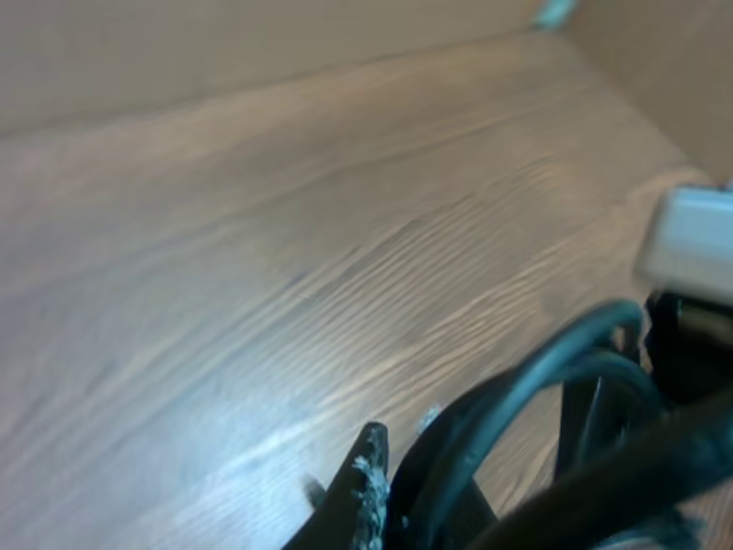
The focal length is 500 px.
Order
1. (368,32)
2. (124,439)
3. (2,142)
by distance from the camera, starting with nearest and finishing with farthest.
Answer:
(124,439)
(2,142)
(368,32)

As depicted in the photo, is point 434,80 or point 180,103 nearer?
point 180,103

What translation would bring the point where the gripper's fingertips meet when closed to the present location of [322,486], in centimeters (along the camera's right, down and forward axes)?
(-4.3, 13.9, 31.5)

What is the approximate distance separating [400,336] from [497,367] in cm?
10.9

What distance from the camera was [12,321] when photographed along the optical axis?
0.42 metres

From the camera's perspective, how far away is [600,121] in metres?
0.83

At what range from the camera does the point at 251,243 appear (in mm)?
510

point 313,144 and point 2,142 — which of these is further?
point 313,144

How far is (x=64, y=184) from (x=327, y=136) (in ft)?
0.92

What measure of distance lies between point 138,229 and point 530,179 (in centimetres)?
50.0

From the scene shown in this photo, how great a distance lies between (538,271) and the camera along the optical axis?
60.1cm

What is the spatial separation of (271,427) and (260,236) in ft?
0.63

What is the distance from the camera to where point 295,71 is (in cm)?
65.3

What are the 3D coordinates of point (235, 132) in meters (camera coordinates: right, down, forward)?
(-0.146, -0.162, 0.581)

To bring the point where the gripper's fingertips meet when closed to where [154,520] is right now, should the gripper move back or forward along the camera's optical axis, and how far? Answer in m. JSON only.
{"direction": "forward", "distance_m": 0.275}

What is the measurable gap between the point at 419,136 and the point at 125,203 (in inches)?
14.40

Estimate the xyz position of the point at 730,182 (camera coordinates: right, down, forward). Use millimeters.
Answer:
(625, -159, 788)

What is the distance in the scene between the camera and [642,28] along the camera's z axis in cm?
83.6

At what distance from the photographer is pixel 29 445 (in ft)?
1.23

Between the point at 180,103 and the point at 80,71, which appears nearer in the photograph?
the point at 80,71

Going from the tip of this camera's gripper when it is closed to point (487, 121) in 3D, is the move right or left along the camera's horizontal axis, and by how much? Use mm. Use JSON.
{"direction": "right", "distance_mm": 175}

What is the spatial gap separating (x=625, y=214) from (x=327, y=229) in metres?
0.46

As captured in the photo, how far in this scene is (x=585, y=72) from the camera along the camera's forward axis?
0.90 m

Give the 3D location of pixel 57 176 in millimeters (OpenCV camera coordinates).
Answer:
(-287, -92, 491)

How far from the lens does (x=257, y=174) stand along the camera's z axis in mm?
557

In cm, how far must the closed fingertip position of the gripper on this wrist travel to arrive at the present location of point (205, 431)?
35.4

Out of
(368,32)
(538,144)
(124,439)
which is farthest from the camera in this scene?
(538,144)
